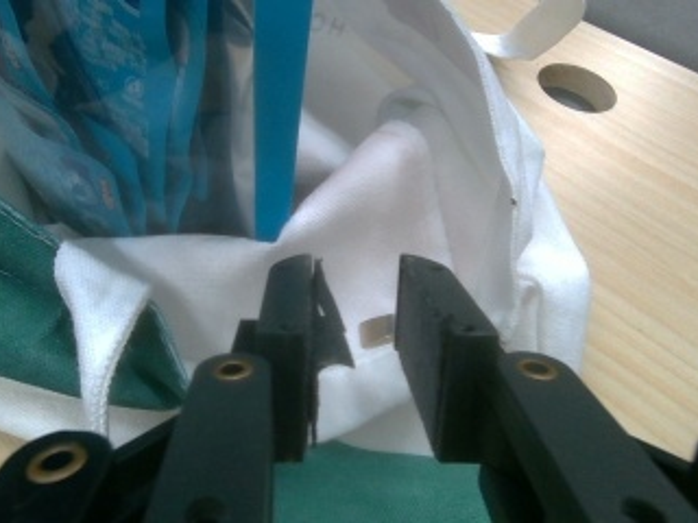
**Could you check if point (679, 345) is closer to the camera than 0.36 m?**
Yes.

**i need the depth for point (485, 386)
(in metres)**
About 0.077 m.

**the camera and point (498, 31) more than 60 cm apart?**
No.

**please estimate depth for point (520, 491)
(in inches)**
About 2.7 in.

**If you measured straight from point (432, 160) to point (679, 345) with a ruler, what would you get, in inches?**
About 5.6 in.

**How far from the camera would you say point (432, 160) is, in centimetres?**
About 17.4 cm.

